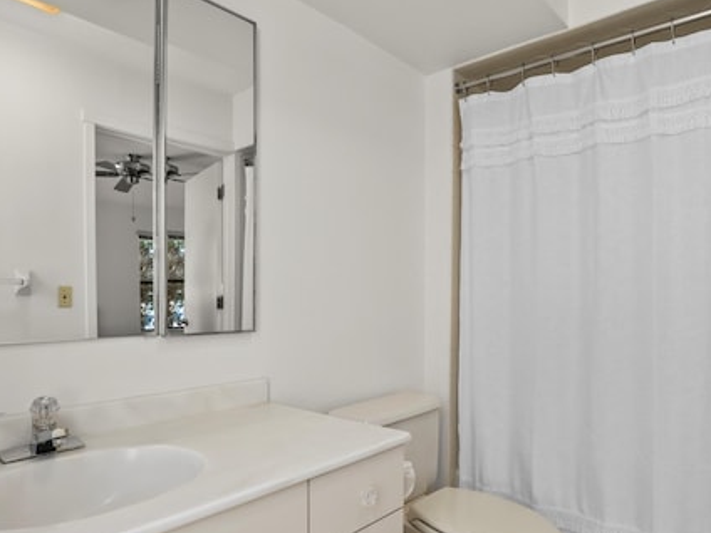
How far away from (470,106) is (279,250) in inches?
44.2

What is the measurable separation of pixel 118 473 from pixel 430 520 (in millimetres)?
977

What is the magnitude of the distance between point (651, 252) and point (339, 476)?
135 centimetres

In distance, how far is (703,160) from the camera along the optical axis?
1712 mm

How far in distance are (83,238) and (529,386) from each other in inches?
65.2

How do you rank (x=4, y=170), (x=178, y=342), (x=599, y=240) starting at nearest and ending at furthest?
(x=4, y=170) < (x=178, y=342) < (x=599, y=240)

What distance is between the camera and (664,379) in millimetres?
1732

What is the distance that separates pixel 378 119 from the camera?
221 cm

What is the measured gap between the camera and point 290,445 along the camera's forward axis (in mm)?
1194

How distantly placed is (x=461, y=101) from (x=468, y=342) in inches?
41.5

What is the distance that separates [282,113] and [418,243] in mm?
914

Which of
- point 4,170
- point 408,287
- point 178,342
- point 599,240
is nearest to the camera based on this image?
point 4,170

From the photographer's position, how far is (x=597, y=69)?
6.40 ft

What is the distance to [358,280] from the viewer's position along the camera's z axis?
6.77 feet

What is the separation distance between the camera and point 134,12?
1442mm

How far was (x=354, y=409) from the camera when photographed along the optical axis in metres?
1.87

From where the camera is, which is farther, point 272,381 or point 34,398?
point 272,381

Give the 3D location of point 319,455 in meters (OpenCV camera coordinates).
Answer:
(-0.08, 0.42, 1.12)

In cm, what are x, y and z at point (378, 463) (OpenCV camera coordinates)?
(6, 48, 125)

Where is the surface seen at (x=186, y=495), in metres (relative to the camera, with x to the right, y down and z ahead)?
(-0.30, 0.40, 0.89)

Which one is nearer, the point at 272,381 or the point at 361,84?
the point at 272,381

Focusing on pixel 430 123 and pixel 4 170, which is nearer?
pixel 4 170

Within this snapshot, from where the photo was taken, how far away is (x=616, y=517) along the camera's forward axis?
1798 mm
